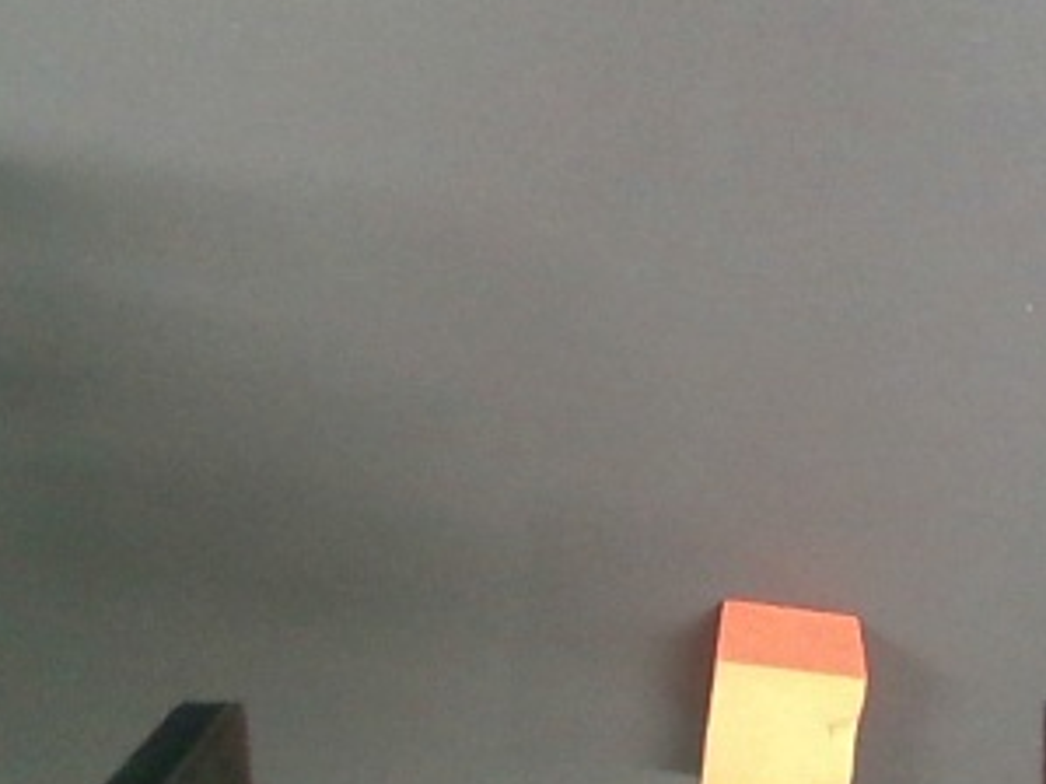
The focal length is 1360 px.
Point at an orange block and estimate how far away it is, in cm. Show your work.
Pixel: (788, 666)
Edges: (713, 701), (859, 720)
Size in the image = √((859 - 713)² + (720 - 701)²) = 147 px
Physical size ≈ 5.8 cm
Distance from the camera = focal length · physical size / size in the image = 1360 · 5.8 / 147 = 53.7 cm
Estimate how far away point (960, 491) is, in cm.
58.2
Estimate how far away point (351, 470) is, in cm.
59.3
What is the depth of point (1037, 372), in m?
0.572
